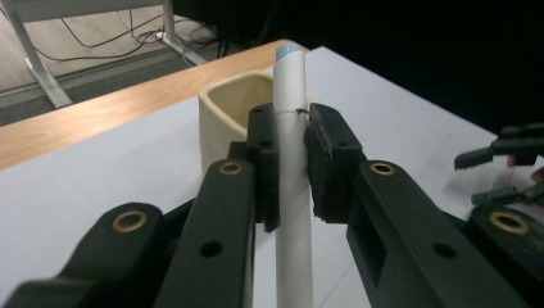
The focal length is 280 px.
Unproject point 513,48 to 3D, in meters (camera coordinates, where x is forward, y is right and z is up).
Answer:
(0.833, 0.729, 0.320)

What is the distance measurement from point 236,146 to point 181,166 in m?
0.228

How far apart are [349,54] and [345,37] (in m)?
0.075

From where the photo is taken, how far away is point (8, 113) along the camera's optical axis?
3.824 feet

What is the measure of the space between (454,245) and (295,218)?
0.175ft

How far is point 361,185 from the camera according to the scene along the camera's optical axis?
0.077 meters

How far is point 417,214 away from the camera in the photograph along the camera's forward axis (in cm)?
6.2

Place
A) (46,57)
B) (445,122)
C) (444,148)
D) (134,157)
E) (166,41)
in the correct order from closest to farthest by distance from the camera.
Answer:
(134,157)
(444,148)
(445,122)
(46,57)
(166,41)

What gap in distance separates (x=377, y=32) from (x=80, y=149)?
115.8 cm

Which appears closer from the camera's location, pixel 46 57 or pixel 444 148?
pixel 444 148

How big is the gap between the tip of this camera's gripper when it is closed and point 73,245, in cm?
22.8

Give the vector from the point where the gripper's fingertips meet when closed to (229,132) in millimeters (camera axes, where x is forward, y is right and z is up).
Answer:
(105, -38, 12)

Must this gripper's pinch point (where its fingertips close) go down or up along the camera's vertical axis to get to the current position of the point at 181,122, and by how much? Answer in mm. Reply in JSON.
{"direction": "up", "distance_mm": 36}

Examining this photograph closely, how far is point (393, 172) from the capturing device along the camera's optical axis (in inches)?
3.07

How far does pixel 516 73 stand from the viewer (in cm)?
85.0

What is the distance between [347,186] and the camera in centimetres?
8.7

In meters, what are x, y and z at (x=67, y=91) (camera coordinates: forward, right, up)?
(1.321, -0.979, 0.298)

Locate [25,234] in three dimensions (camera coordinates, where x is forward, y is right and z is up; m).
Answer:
(0.233, -0.209, -0.068)

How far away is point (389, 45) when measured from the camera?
111.7 centimetres

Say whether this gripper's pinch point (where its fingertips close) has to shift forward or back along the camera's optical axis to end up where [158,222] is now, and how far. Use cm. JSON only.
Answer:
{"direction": "back", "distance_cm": 4.5}

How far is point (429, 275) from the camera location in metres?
0.048

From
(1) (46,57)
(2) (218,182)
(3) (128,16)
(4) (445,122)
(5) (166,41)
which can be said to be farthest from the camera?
(3) (128,16)

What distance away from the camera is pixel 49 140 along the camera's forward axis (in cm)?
33.2

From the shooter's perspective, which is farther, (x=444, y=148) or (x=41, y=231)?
(x=444, y=148)

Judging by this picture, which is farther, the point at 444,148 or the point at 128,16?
the point at 128,16

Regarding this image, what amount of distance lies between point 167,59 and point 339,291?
173.1cm

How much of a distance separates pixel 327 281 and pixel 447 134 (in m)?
0.329
